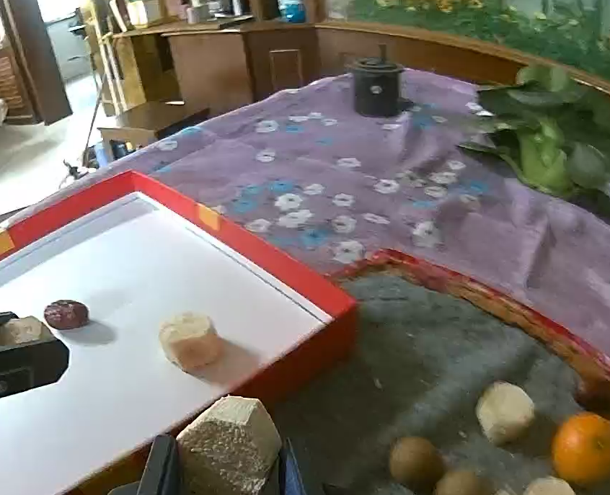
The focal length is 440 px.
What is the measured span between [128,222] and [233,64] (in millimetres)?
1341

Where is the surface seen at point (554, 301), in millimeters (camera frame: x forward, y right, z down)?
(251, 160, 25)

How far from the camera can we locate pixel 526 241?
12.19 inches

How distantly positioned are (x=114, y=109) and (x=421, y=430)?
2301 mm

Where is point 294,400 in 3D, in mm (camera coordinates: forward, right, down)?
(200, -4, 71)

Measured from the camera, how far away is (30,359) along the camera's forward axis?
13.3cm

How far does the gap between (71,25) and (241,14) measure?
3.23 m

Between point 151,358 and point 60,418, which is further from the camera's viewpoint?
point 151,358

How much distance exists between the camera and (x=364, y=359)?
0.722 feet

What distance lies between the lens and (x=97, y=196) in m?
0.35

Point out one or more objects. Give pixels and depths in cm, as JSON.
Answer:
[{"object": "grey felt mat", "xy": [470, 375], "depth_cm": 20.4}, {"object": "pale sandy block", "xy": [228, 461], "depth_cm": 10.3}]

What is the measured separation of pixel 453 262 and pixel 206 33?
150.1cm

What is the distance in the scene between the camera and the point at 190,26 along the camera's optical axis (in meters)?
1.55

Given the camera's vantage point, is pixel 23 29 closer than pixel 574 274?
No

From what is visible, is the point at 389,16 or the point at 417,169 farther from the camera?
the point at 389,16

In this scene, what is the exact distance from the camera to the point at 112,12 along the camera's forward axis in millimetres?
1753

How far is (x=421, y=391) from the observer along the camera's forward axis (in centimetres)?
20.2

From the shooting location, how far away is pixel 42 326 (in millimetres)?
155
